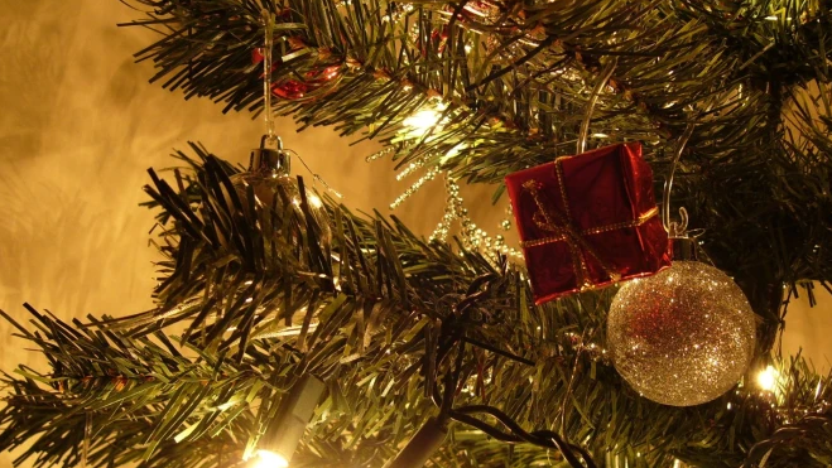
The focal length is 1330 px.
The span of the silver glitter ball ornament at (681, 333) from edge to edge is 2.1 inches.
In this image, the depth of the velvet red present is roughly 17.7 inches.
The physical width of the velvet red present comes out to 1.9 inches.
